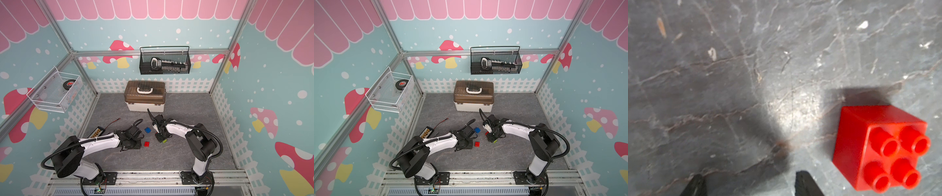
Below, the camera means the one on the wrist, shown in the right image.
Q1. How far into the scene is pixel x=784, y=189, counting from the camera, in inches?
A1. 4.5in.

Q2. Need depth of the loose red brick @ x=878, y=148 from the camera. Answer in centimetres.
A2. 9.7cm.

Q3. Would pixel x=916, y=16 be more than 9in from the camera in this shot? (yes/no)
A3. No.

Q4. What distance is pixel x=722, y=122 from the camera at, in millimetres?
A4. 90mm.

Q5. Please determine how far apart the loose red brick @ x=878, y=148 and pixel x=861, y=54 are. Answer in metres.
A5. 0.041m.

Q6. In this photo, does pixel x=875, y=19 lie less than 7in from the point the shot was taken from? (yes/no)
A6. Yes.

